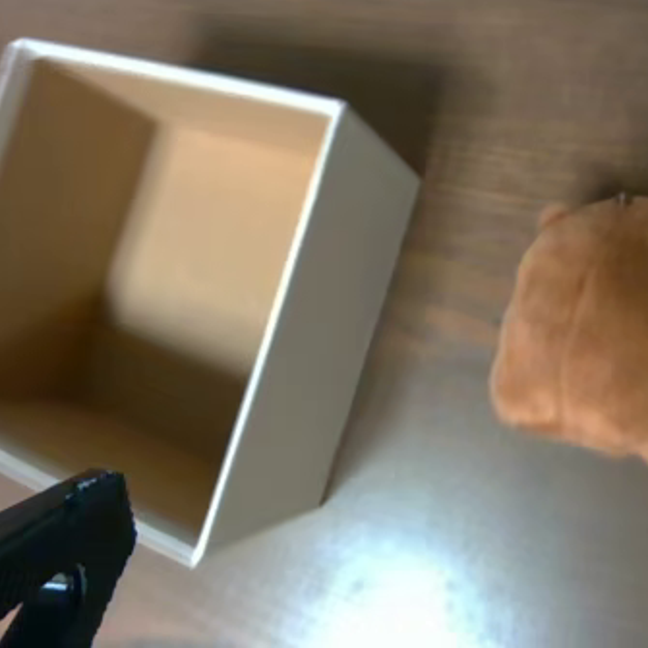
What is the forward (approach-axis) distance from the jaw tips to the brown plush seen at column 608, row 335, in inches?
Something like 4.8 inches.

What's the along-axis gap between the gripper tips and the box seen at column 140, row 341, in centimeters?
25.6 centimeters.

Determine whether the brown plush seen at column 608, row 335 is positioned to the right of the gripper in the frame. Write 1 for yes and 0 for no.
1

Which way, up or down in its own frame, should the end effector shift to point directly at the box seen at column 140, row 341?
In the end effector's frame, the vertical direction toward the box seen at column 140, row 341 is down.

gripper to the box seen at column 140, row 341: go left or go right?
Left, that's it.

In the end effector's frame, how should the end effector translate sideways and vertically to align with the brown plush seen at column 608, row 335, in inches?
Move the gripper 2.5 inches right and 1.2 inches down.

